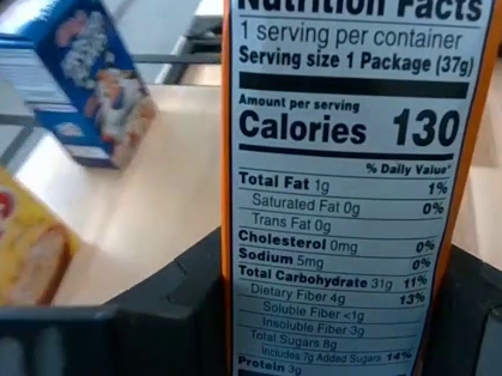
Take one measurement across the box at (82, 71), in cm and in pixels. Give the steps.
Actual size: about 7.9 cm
Opposite edges: (35, 111), (121, 39)
Apparent size = sqrt((121 - 35)^2 + (111 - 39)^2) = 112 px
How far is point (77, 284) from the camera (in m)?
0.25
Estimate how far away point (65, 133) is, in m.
0.28
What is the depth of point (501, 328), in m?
0.06
